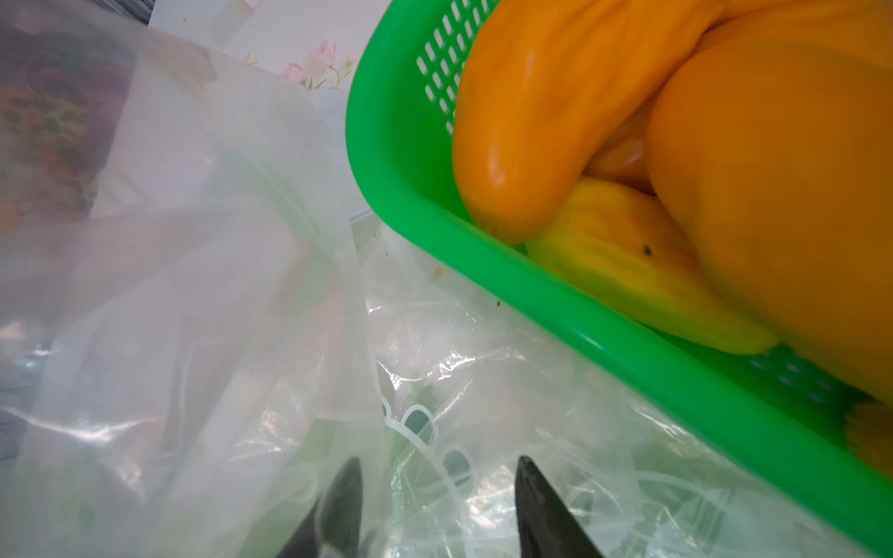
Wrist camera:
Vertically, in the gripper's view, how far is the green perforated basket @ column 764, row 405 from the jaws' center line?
2.5 cm up
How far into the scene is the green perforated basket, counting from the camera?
8.3 cm
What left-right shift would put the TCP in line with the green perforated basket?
8.7 cm right
